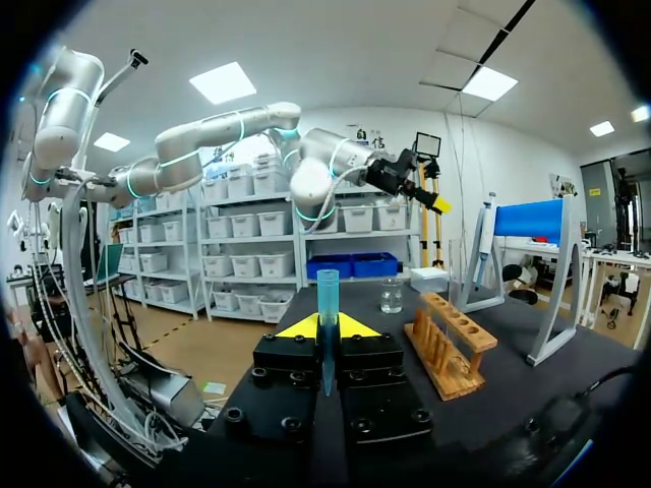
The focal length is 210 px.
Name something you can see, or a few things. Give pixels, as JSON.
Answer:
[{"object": "glass beaker", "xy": [392, 295]}]

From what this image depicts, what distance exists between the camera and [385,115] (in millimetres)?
2466

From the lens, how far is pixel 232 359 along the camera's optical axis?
1406 millimetres

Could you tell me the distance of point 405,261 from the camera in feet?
8.195

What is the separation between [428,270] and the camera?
0.714 metres

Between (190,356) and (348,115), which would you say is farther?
(348,115)

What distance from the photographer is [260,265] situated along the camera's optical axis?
81.98 inches

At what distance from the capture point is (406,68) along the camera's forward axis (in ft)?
5.342

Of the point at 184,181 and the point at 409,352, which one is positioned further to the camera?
the point at 184,181

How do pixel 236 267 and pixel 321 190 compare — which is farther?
pixel 236 267

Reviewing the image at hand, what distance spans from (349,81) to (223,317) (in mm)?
3113

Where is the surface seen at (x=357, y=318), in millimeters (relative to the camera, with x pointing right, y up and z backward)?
(72, -213, -530)

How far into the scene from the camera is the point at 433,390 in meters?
0.218

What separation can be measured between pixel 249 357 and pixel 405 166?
1738mm

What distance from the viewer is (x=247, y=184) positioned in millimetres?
2081

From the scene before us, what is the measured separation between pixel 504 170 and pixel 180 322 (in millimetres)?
4915

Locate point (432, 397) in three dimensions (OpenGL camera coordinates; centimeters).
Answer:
(14.0, -21.8, -20.7)

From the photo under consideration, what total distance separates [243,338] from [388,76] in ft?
10.193
